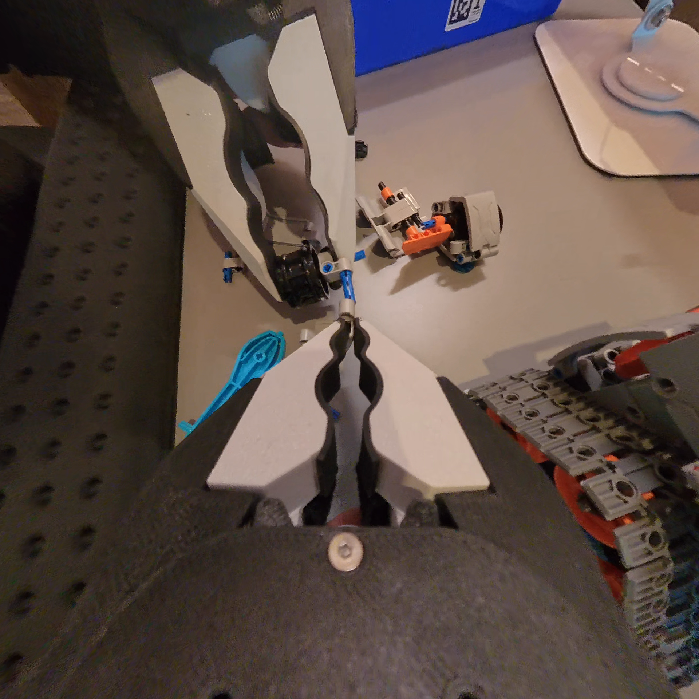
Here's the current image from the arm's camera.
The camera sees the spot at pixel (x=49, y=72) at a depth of 250 millimetres.
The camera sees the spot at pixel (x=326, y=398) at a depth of 104 millimetres.
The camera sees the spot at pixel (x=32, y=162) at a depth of 231 millimetres.
